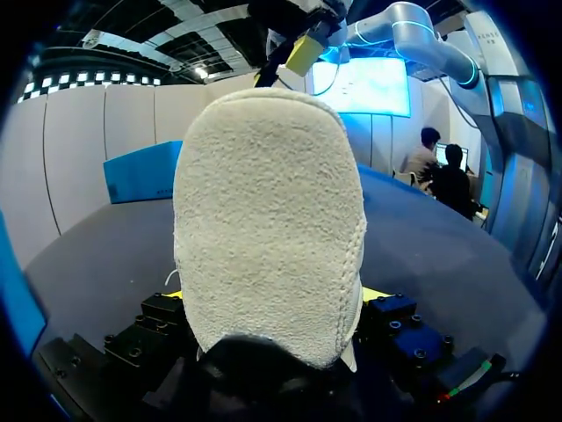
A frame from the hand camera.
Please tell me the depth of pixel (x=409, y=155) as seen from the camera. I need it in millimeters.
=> 1614 mm.
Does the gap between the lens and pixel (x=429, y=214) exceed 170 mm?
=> Yes.
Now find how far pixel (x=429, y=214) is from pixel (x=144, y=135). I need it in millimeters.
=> 2787 mm.
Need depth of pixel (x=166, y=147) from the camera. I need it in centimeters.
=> 35.8 cm.
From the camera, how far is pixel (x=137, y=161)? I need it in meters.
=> 0.366 m.
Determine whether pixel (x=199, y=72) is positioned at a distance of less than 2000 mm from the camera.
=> No.
